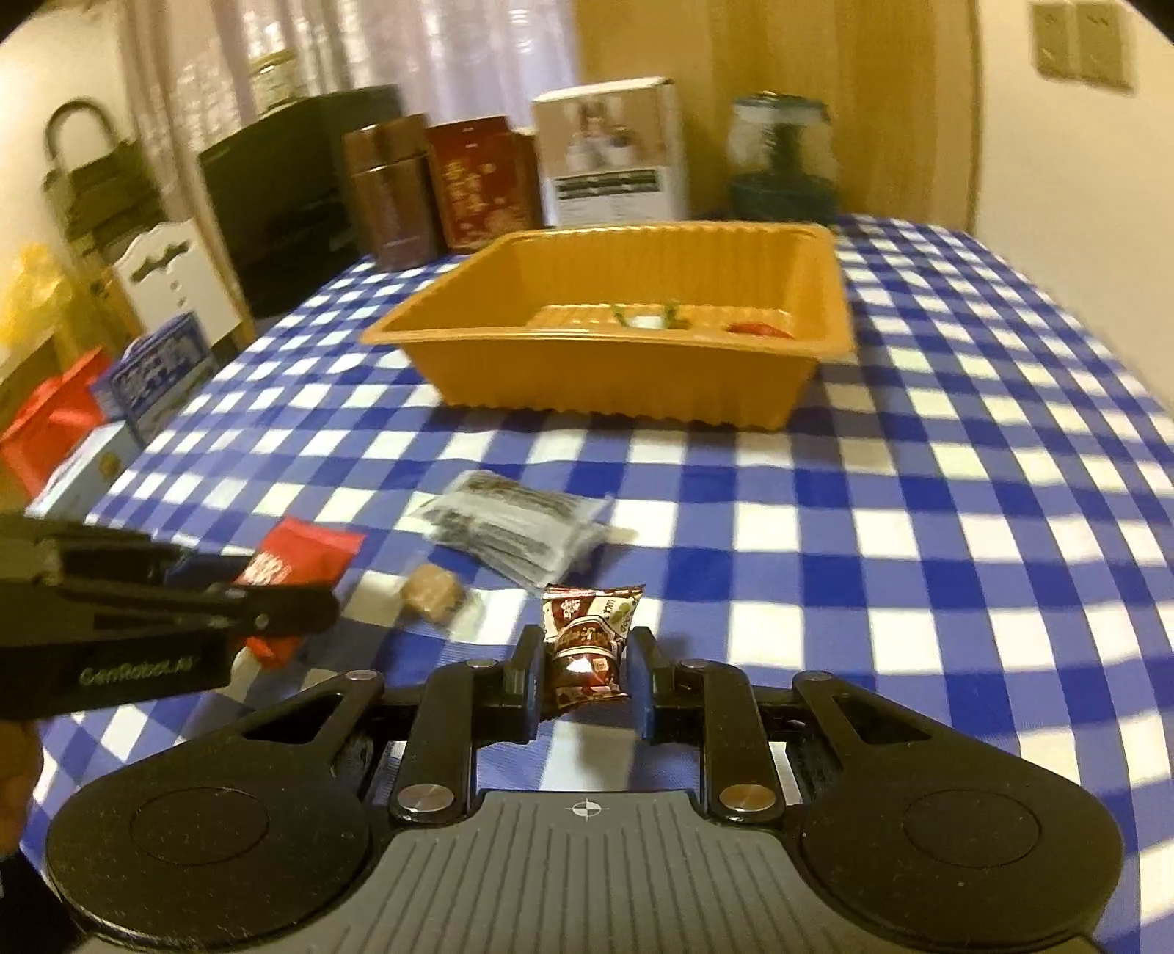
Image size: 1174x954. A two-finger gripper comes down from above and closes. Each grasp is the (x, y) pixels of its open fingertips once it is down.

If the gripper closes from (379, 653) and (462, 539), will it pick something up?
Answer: No

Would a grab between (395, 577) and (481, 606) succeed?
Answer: Yes

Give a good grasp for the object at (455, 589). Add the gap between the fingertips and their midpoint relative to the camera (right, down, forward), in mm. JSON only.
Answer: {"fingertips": [[400, 576], [470, 614]], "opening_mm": 43, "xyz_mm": [-64, 36, 223]}

